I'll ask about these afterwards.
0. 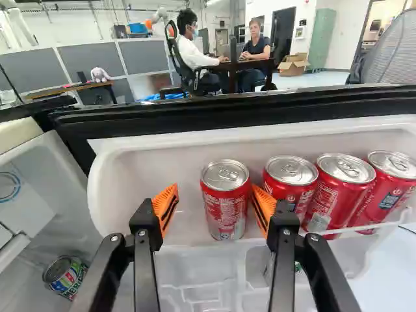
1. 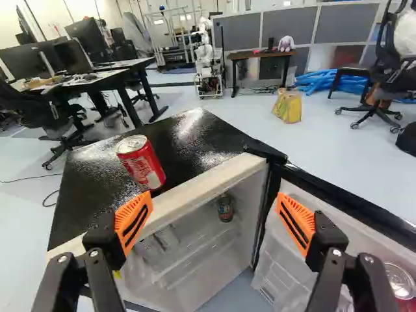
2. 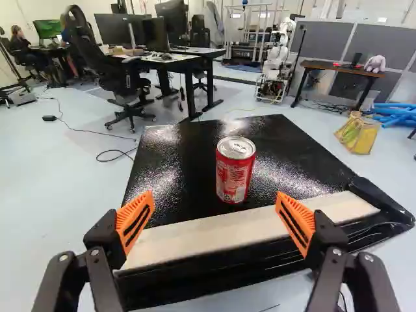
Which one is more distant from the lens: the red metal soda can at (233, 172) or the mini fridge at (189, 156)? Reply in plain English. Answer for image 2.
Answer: It would be the mini fridge.
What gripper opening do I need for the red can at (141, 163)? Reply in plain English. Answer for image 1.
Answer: About 2.1 inches, judging by the image.
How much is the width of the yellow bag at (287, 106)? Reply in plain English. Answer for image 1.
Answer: Best guess: 13.9 inches.
